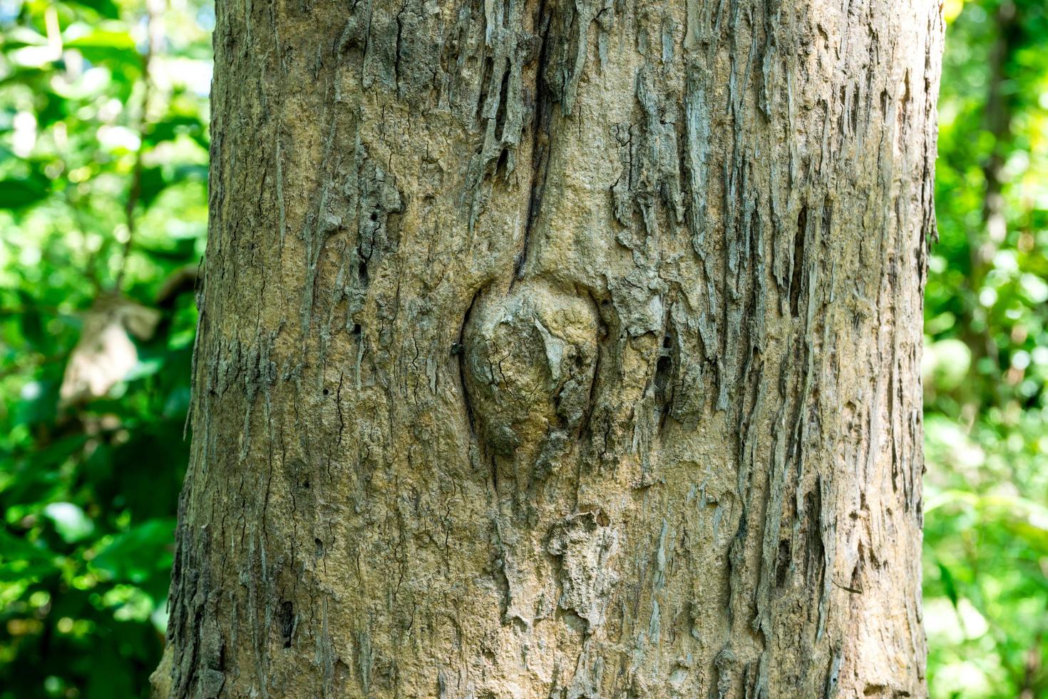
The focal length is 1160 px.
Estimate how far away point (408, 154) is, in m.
0.584
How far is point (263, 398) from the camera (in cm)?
60.6
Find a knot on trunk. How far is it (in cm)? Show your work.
Pixel: (530, 370)
Endpoints: (520, 462), (539, 284)
Size in pixels = √((539 - 520)² + (462 - 284)²) = 179 px
Actual size ≈ 9.0 cm
Distance from the camera = focal length · actual size / size in pixels = 1160 · 9.0 / 179 = 58.3 cm
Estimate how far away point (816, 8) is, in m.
0.602
